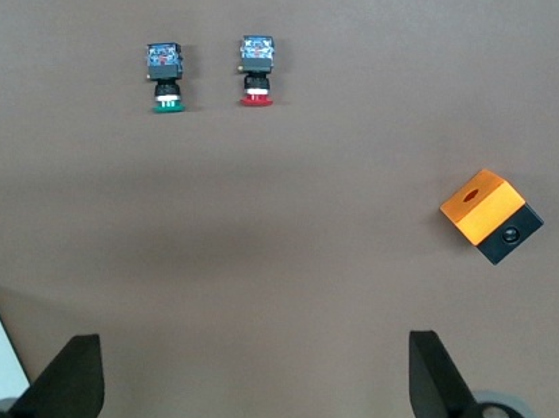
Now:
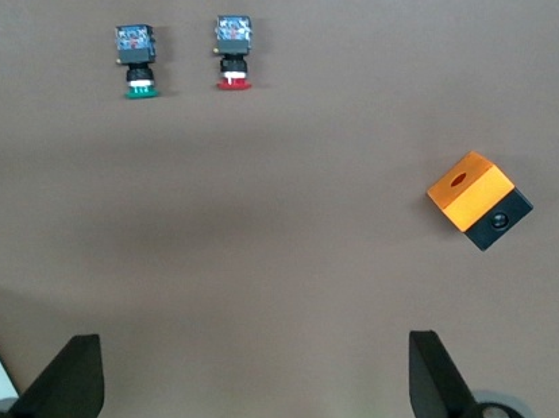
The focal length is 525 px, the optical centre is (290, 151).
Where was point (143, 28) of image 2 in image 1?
[172, 46]
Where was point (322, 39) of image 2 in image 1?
[341, 59]
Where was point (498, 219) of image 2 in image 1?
[510, 233]
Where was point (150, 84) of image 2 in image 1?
[177, 99]
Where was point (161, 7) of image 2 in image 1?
[189, 26]
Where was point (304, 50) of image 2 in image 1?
[324, 69]
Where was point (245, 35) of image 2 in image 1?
[268, 54]
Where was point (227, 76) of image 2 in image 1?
[250, 92]
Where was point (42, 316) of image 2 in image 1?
[63, 322]
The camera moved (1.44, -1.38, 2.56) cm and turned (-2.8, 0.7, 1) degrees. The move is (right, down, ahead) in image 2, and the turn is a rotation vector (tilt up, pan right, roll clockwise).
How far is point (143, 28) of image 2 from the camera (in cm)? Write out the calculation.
Match in image 1: (172, 46)
Lens distortion: small
With the camera's turn undone = (172, 46) rotated by (2.8, -0.7, -1) degrees = (162, 21)
Disparity in x = 162 − 143 = 19 px
Pixels from centre = 162 − 290 = -128 px
Depth = (focal length × move right − pixels from centre × move ahead) ÷ disparity = (525 × 1.44 − (-128) × 2.56) ÷ 19 = (756 − (-327.68)) ÷ 19 = 1083.68 ÷ 19 = 57.0 cm
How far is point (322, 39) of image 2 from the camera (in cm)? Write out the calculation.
Match in image 1: (341, 59)
Lens distortion: small
With the camera's turn undone = (341, 59) rotated by (2.8, -0.7, -1) degrees = (333, 32)
Disparity in x = 333 − 322 = 11 px
Pixels from centre = 333 − 290 = 43 px
Depth = (focal length × move right − pixels from centre × move ahead) ÷ disparity = (525 × 1.44 − 43 × 2.56) ÷ 11 = (756 − 110.08) ÷ 11 = 645.92 ÷ 11 = 58.7 cm
